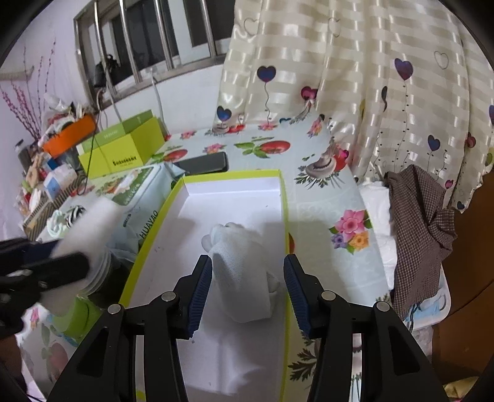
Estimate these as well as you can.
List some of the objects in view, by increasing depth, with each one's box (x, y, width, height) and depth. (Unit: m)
- white open box: [120, 170, 168, 232], 0.122 m
- wet wipes package: [98, 164, 85, 85], 0.216 m
- black smartphone: [174, 152, 54, 23], 0.350 m
- yellow-green box: [79, 117, 86, 61], 0.406 m

